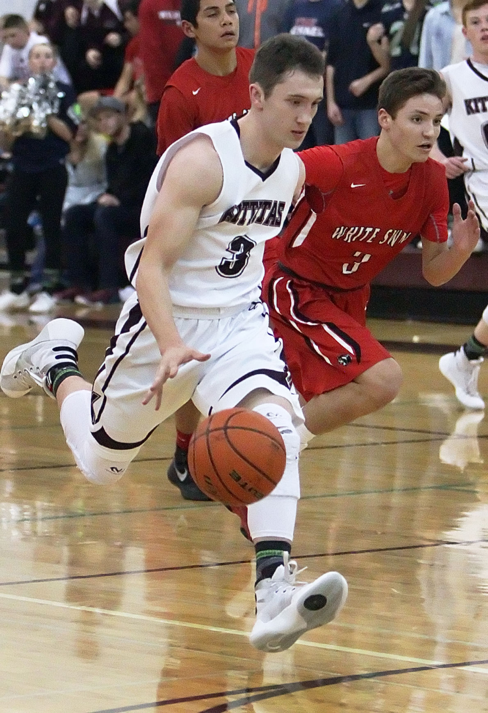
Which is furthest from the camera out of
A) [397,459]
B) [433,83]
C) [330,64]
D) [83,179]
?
[83,179]

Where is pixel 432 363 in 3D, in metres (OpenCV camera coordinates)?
(1.15, 0.04, 15.78)

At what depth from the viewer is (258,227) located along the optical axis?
6949mm

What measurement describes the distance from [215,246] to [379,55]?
11170 mm

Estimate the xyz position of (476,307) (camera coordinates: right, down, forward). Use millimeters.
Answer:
(1768, -375, 19687)

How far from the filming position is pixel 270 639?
18.5 feet

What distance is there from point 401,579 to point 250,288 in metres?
0.90

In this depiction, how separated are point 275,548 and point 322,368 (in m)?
2.95

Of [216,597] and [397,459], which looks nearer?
[216,597]

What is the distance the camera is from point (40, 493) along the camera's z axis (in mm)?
8992

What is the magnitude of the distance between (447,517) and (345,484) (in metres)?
1.07

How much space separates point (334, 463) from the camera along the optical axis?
1030 cm

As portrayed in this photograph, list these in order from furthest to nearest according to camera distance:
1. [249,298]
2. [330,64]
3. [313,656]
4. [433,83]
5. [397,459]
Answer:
[330,64] → [397,459] → [433,83] → [249,298] → [313,656]

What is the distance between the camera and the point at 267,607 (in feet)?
19.2

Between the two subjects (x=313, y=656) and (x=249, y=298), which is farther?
(x=249, y=298)

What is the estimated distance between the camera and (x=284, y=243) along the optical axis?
9.31 meters

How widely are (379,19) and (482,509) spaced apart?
370 inches

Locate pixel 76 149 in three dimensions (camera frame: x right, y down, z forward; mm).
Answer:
(-1387, -1718, 21422)

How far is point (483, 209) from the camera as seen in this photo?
41.5 feet

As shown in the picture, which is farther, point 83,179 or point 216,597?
point 83,179

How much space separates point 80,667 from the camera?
5.52 meters

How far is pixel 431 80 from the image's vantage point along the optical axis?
8570mm

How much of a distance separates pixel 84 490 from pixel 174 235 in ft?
9.28
